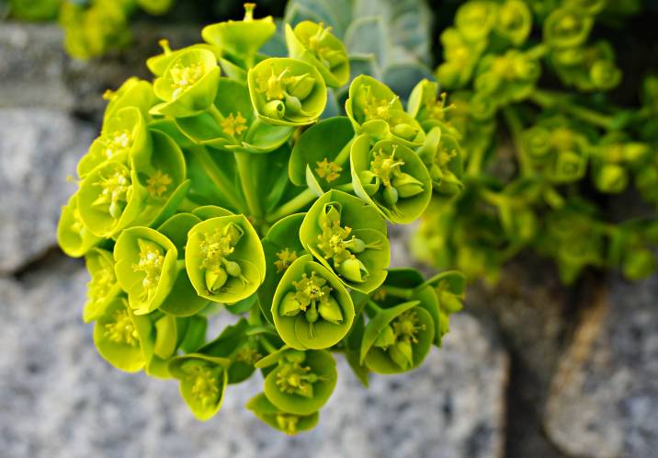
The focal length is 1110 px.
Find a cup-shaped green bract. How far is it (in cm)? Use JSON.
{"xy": [233, 123], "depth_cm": 15.9}
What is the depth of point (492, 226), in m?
0.231
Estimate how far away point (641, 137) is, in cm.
21.8
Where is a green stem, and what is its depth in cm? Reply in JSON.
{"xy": [571, 108], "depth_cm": 22.2}
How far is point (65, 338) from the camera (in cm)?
25.7
